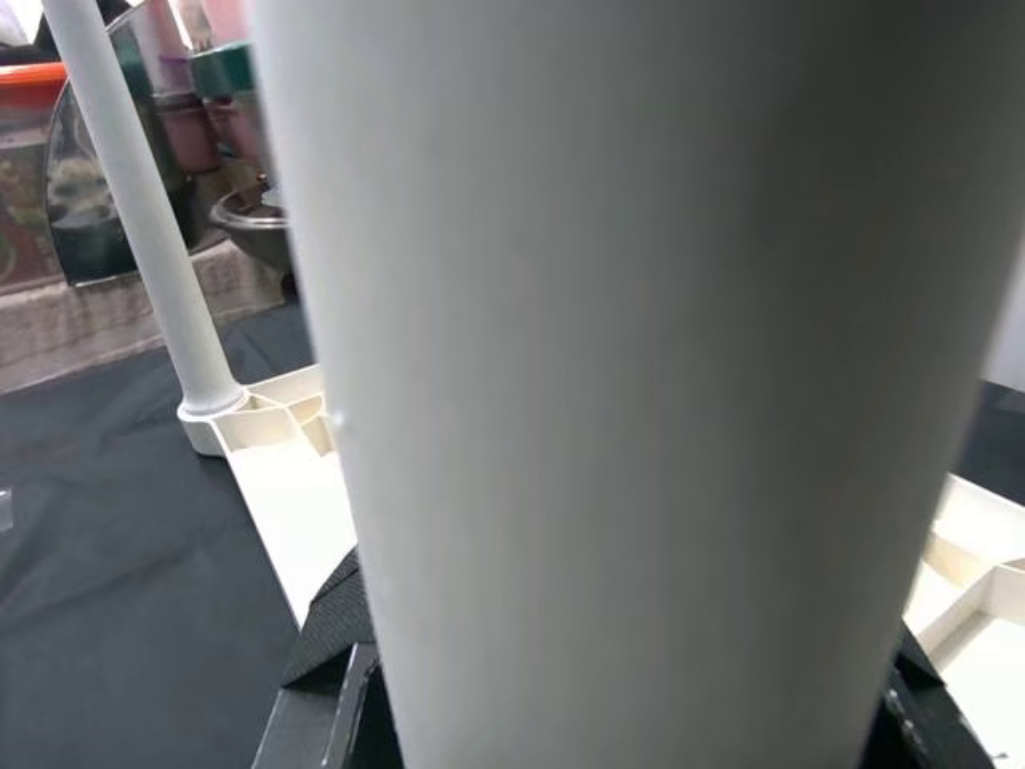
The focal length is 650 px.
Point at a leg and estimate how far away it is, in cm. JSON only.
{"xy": [639, 354], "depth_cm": 4.5}
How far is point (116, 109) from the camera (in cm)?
38.7
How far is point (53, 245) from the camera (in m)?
0.884
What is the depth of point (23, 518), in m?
0.452
